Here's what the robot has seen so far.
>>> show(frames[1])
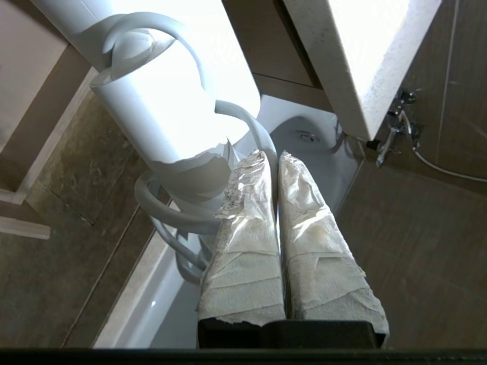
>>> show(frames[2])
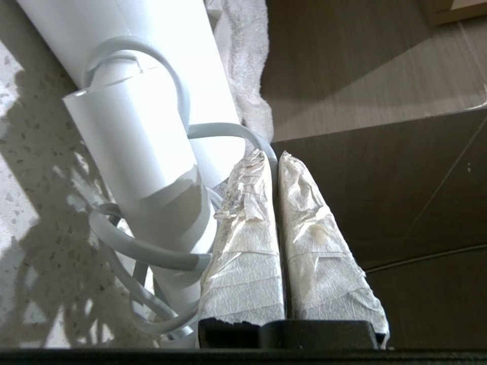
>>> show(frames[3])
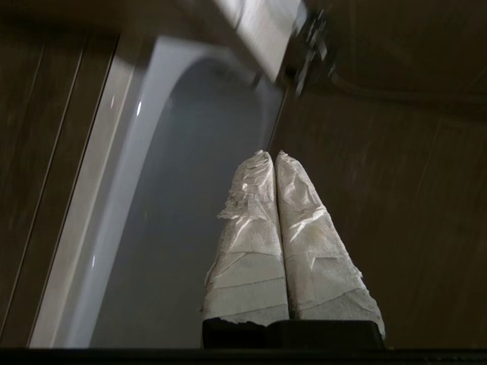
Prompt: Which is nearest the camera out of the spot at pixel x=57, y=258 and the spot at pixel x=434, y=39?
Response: The spot at pixel x=57, y=258

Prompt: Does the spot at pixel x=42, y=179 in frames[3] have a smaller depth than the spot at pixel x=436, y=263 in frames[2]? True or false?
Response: True

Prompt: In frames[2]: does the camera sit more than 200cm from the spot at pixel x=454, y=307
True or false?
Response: False

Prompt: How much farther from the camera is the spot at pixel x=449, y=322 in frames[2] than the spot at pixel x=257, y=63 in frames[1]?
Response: 53.5cm

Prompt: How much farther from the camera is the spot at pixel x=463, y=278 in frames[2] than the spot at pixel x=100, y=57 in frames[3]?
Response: 48.8cm

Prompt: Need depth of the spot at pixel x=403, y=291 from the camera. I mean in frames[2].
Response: 103.3cm

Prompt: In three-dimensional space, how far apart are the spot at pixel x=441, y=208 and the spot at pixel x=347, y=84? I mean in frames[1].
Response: 98.7cm

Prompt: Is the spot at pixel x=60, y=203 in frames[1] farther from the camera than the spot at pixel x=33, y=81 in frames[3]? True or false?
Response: True

